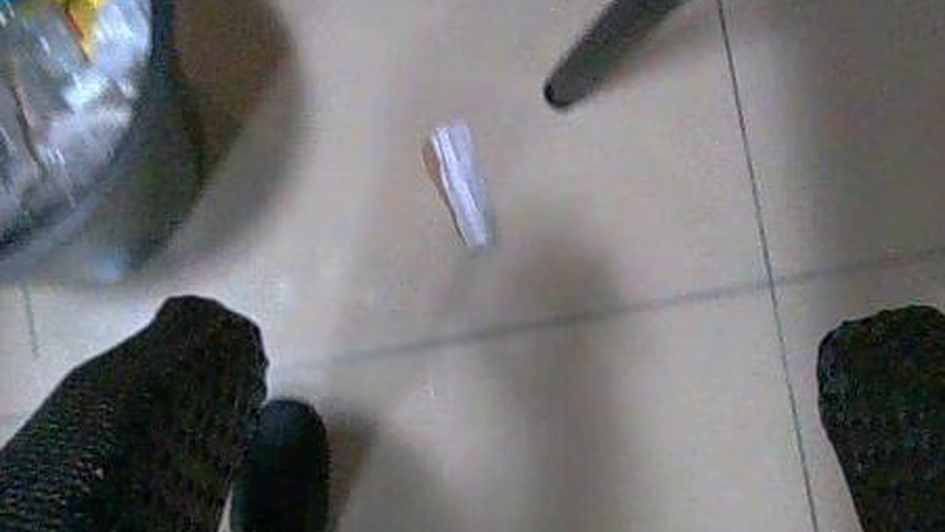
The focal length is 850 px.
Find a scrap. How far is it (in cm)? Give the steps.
Pixel: (459, 181)
Opposite edges: (442, 127), (473, 247)
Apparent span = sqrt((473 - 442)^2 + (247 - 127)^2) = 124 px
Real span: about 9.1 cm
Distance from the camera = focal length * real span / apparent span = 850 * 9.1 / 124 = 62.4 cm
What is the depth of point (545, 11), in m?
0.648
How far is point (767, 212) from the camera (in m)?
0.666
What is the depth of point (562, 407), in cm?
63.2
